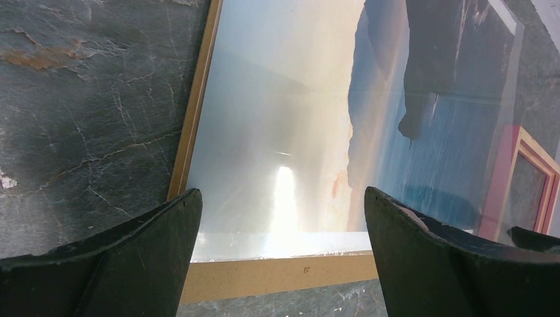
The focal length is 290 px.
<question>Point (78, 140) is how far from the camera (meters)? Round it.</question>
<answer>Roughly 0.12 m</answer>
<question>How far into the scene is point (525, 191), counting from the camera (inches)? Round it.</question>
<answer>Roughly 21 in</answer>
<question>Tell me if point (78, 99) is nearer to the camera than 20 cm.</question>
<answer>Yep</answer>
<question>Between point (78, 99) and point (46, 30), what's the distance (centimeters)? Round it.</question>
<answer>Roughly 3 cm</answer>
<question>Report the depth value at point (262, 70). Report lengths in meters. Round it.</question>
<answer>Roughly 0.17 m</answer>
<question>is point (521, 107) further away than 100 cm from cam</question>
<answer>Nope</answer>
